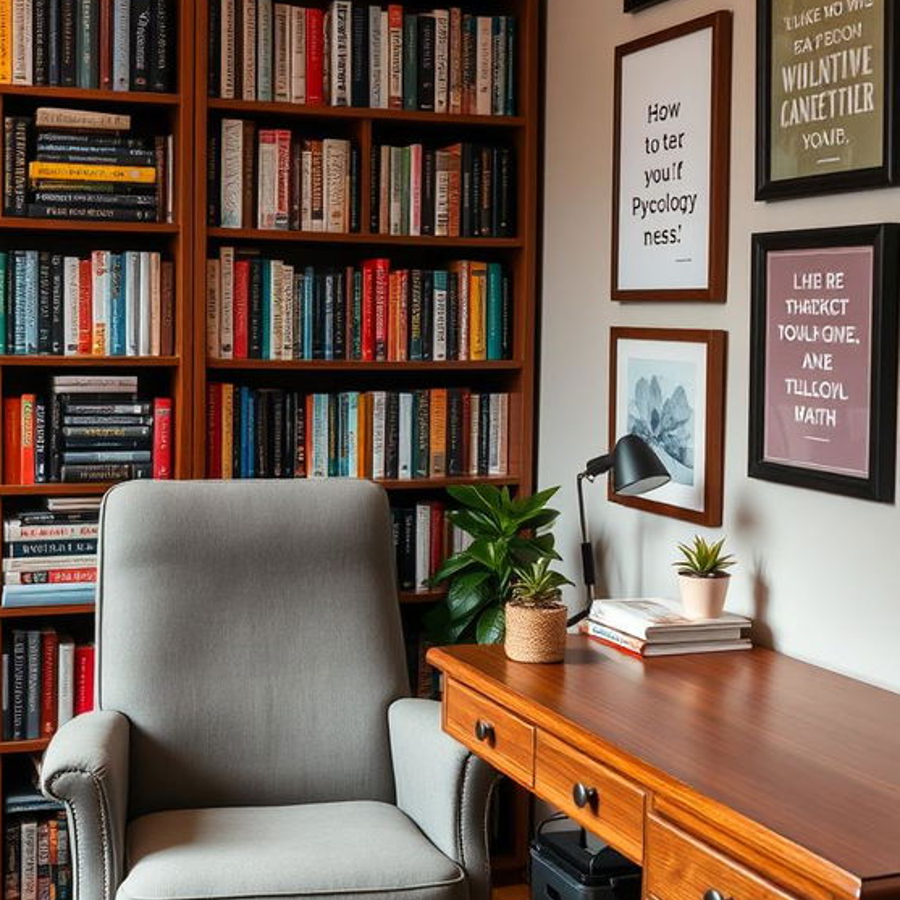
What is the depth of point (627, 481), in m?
2.58
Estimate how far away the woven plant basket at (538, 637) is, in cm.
237.3
